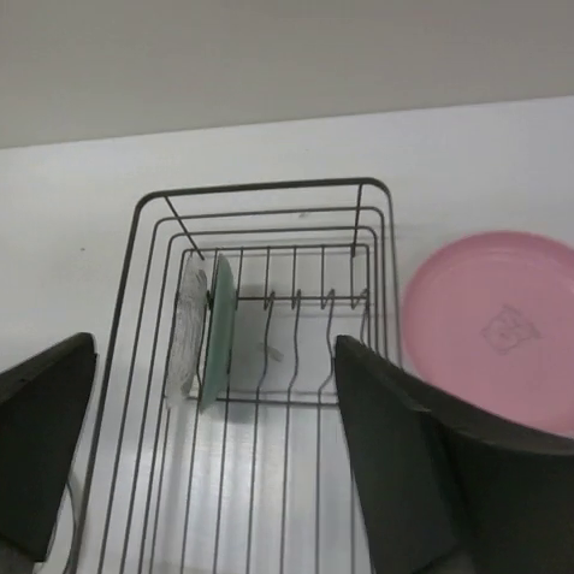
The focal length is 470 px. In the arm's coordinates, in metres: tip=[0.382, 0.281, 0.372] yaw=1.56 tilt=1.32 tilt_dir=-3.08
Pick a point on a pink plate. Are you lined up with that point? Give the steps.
Pink plate: pixel (504, 307)
Spot straight below the gripper: (328, 455)
Offset right in the picture ≈ 0.183 m
Offset up in the picture ≈ 0.132 m
Picture right, in the arm's axes = (cos(yaw), sin(yaw)) = (cos(1.56), sin(1.56)) = (0.011, 1.000)
Picture up, in the arm's axes = (-sin(yaw), cos(yaw)) = (-1.000, 0.011)
Move = offset right · picture right + offset up · picture up = 0.183 · (0.011, 1.000) + 0.132 · (-1.000, 0.011) = (-0.130, 0.184) m
Goal = tip + move = (0.382, 0.281) + (-0.130, 0.184) = (0.252, 0.465) m
Distance to move = √((-0.130)² + 0.184²) = 0.225 m
Lined up (within 0.02 m)? 0.225 ≥ 0.02, so no
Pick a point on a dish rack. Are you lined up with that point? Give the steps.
Dish rack: pixel (237, 487)
Spot straight below the gripper: (328, 455)
Offset right in the picture ≈ -0.089 m
Offset up in the picture ≈ -0.028 m
Picture right, in the arm's axes = (cos(yaw), sin(yaw)) = (cos(1.56), sin(1.56)) = (0.011, 1.000)
Picture up, in the arm's axes = (-sin(yaw), cos(yaw)) = (-1.000, 0.011)
Move = offset right · picture right + offset up · picture up = -0.089 · (0.011, 1.000) + (-0.028) · (-1.000, 0.011) = (0.027, -0.089) m
Goal = tip + move = (0.382, 0.281) + (0.027, -0.089) = (0.409, 0.192) m
Distance to move = √(0.027² + (-0.089)²) = 0.093 m
Lined up (within 0.02 m)? 0.093 ≥ 0.02, so no
